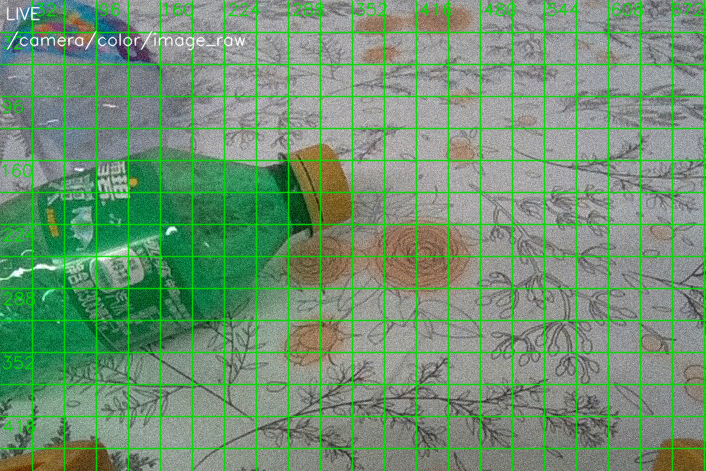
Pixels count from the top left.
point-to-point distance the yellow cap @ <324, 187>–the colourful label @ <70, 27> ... 17.0 cm
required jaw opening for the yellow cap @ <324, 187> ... 1.6 cm
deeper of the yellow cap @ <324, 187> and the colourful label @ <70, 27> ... the colourful label
